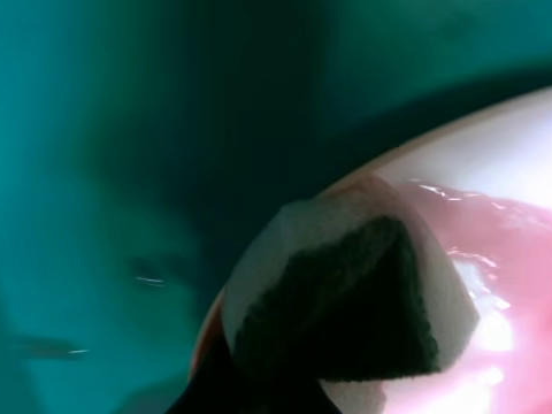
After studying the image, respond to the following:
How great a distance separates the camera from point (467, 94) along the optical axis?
0.074 metres

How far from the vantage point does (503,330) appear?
0.099 meters

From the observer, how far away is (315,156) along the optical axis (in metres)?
0.083

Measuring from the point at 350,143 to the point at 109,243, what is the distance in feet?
0.228

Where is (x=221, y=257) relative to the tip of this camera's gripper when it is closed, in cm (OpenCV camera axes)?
(-0.8, -2.1, 0.5)

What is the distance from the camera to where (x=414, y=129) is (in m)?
0.078

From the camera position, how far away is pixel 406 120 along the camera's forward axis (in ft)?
0.254

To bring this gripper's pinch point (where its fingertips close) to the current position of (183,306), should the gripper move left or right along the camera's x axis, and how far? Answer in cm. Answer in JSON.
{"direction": "left", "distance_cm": 2.1}

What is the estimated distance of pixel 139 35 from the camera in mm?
77

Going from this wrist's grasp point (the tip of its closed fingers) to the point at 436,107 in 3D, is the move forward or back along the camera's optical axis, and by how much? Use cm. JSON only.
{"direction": "back", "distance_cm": 1.9}

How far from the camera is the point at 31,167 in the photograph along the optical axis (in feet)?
0.304

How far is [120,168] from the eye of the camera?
9.1cm

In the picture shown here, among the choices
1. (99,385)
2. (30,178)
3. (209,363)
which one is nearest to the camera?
(209,363)

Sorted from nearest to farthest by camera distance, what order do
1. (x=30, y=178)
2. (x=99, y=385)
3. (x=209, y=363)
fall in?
(x=209, y=363) < (x=30, y=178) < (x=99, y=385)

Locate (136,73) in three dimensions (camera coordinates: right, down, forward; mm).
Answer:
(-31, -30, 81)

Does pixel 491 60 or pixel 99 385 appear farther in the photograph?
pixel 99 385

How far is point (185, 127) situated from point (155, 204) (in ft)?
0.074

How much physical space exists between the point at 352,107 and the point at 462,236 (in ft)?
0.131

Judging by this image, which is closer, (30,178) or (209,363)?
(209,363)

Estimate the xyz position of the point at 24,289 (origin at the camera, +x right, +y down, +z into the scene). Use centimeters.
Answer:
(-7.9, 2.6, 11.2)

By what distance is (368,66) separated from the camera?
2.95 inches

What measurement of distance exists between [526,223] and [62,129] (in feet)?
0.360

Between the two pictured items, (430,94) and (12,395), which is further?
(12,395)

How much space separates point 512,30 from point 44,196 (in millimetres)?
111

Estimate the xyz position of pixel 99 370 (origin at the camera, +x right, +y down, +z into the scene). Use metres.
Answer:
(-0.062, 0.057, 0.126)

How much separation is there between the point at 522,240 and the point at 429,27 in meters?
0.053

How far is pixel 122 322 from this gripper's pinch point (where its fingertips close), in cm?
4.6
